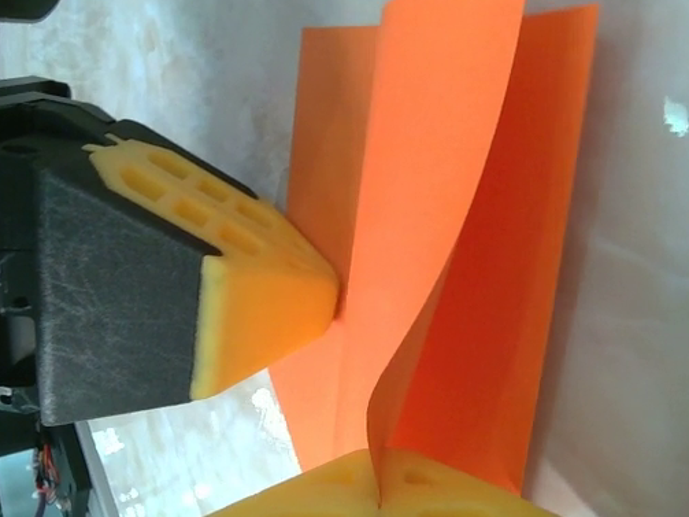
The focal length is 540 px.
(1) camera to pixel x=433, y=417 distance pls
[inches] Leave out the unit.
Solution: 4.3
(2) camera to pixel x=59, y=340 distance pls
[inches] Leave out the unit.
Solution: 4.3
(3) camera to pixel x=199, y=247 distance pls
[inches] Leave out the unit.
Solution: 4.3
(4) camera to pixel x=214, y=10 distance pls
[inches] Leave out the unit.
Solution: 7.2
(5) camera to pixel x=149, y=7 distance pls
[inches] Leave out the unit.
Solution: 8.9
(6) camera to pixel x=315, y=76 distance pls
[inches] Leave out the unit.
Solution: 5.5
